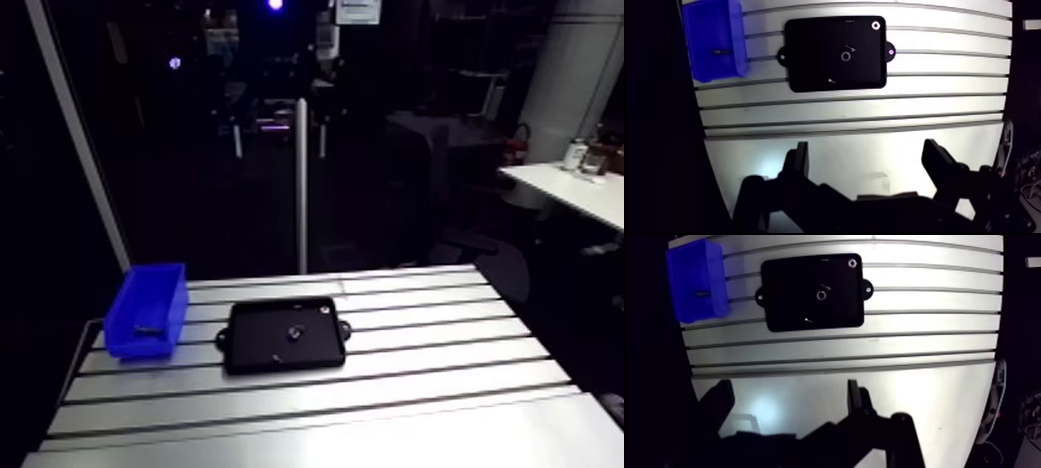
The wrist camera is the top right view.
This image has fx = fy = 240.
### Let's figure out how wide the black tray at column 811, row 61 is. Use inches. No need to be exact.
approx. 6 in

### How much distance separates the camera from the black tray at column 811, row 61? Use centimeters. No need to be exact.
approx. 47 cm

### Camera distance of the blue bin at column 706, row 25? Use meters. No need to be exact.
approx. 0.44 m

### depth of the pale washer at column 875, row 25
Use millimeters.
approx. 446 mm

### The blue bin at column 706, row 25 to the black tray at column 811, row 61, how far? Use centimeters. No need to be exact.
approx. 25 cm

